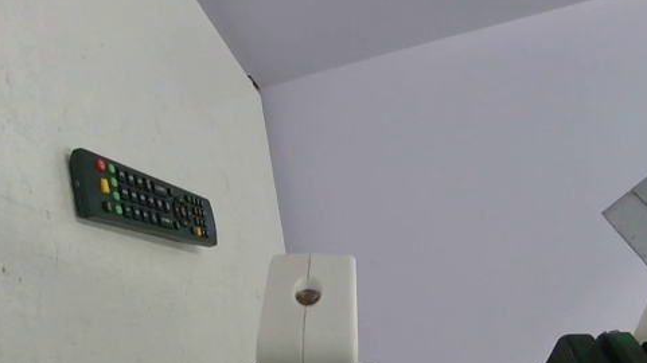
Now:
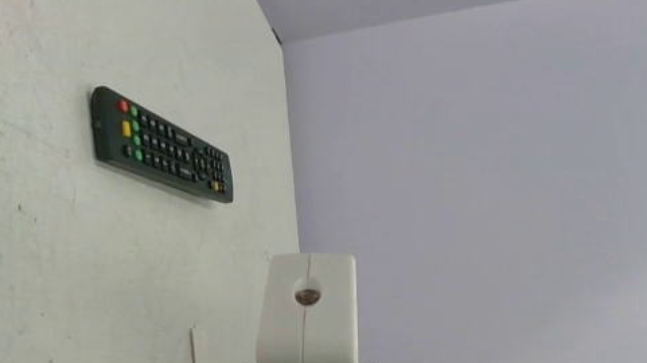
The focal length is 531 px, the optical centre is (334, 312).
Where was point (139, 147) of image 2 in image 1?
[118, 201]
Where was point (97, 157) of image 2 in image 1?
[78, 215]
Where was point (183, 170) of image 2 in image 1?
[164, 219]
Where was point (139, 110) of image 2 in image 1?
[116, 167]
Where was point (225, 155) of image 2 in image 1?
[206, 201]
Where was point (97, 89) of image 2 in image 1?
[75, 151]
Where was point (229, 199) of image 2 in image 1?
[213, 243]
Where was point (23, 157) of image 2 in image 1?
[5, 222]
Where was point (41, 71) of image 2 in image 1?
[19, 140]
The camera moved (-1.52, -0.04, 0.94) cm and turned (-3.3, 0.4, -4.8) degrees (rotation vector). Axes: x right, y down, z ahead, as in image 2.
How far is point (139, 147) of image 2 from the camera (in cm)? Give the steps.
In image 1: (118, 201)
Lens distortion: small
Without the rotation = (118, 201) rotated by (3.3, -0.4, 4.8) degrees = (122, 150)
Parallax in x = 122 - 139 = -17 px
Pixels from centre = 122 - 334 = -212 px
Depth = (focal length * move right - pixels from centre * move ahead) / parallax = (531 * (-1.52) - (-212) * 0.94) / (-17) = (-807.12 - (-199.28)) / (-17) = -607.84 / (-17) = 35.8 cm
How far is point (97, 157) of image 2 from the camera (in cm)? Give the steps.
In image 1: (78, 215)
Lens distortion: small
Without the rotation = (78, 215) rotated by (3.3, -0.4, 4.8) degrees = (80, 161)
Parallax in x = 80 - 97 = -17 px
Pixels from centre = 80 - 334 = -254 px
Depth = (focal length * move right - pixels from centre * move ahead) / parallax = (531 * (-1.52) - (-254) * 0.94) / (-17) = (-807.12 - (-238.76)) / (-17) = -568.36 / (-17) = 33.4 cm
